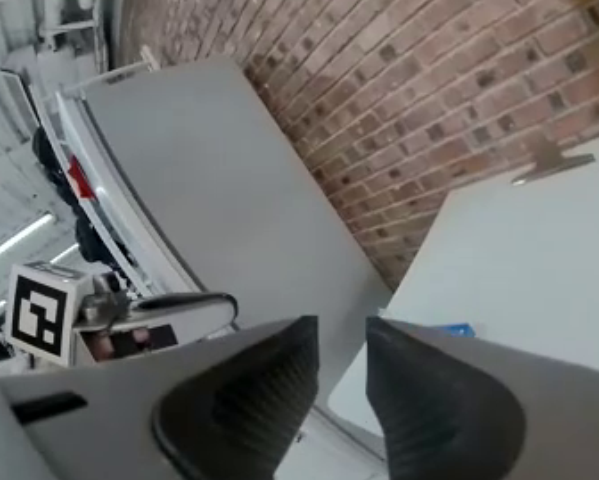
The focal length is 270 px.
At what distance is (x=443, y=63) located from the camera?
0.468 meters

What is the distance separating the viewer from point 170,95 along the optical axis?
0.657 m

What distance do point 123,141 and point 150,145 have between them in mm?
66

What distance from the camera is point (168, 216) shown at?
62.8 centimetres

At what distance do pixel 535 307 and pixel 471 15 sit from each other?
562 mm

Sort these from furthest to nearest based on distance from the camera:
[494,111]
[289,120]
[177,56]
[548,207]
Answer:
[177,56], [289,120], [494,111], [548,207]

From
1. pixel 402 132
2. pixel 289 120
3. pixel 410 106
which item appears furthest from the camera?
pixel 289 120

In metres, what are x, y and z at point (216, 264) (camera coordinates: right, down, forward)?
(-0.205, 0.064, 0.675)

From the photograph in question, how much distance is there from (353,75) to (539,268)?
632mm

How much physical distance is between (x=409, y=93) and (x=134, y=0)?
1.679 meters

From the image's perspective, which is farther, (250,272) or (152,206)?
(250,272)

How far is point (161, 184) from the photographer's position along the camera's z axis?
0.626m

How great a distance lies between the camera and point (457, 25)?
0.394 meters

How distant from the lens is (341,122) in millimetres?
761

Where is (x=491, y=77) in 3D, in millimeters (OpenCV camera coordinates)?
(410, -338, 421)

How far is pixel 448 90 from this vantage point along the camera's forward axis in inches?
19.70

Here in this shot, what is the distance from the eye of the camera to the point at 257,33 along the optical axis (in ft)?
2.413

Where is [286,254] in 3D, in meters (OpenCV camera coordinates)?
(-0.039, 0.041, 0.787)

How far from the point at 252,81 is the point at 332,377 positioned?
40.96 inches

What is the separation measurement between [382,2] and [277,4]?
0.351m

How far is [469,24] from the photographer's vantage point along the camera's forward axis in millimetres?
376

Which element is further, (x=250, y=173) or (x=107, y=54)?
(x=107, y=54)

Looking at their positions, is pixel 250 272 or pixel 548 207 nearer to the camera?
pixel 548 207
